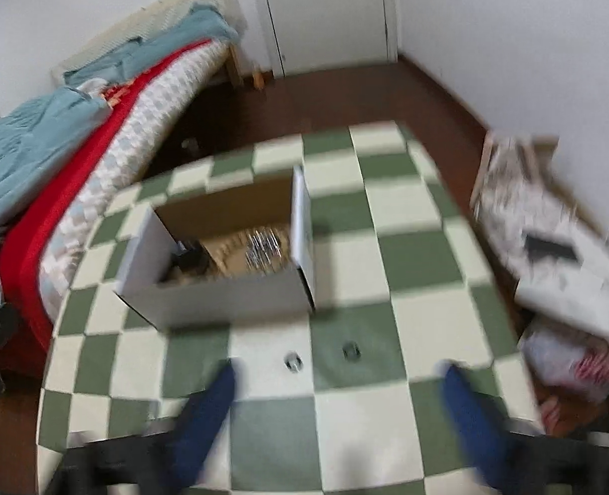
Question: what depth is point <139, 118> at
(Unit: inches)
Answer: 30.3 inches

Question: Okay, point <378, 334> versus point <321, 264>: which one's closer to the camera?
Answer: Point <378, 334>

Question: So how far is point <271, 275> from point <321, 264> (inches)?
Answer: 3.4 inches

